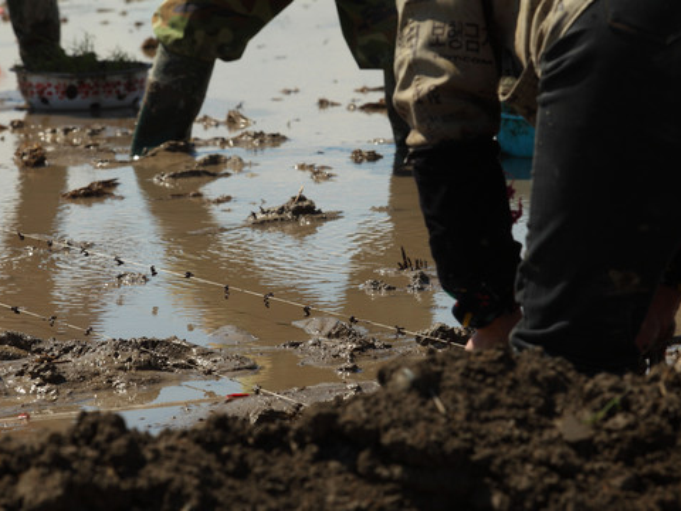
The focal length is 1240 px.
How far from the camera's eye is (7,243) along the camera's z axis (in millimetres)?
4908

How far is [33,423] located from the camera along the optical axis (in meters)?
2.95

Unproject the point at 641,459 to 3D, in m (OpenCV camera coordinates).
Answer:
(0.47, 0.32, 1.95)

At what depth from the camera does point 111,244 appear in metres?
4.87

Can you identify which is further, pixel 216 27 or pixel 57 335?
pixel 216 27

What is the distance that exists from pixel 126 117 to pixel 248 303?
4357mm

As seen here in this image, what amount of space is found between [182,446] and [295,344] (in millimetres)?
1591

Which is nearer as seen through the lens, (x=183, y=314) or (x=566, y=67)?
(x=566, y=67)

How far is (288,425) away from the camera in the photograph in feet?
6.86

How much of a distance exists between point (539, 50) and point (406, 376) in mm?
676

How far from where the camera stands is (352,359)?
3.39 meters

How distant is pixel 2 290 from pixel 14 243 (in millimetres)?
721

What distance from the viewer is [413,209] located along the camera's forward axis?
5.32 m

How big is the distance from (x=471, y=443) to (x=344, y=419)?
0.20m

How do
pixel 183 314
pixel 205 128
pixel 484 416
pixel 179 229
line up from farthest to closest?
pixel 205 128 → pixel 179 229 → pixel 183 314 → pixel 484 416

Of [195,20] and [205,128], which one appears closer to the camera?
[195,20]

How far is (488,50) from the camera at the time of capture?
8.30 ft

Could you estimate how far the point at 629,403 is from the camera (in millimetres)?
1990

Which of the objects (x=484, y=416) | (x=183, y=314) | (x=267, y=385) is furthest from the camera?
(x=183, y=314)

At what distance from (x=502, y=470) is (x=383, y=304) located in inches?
81.7

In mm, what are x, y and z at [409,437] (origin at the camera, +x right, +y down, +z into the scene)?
(104, 276, 1877)

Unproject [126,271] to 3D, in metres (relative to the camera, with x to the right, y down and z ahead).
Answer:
(-0.77, 0.06, 4.44)

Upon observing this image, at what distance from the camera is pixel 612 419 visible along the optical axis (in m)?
1.97
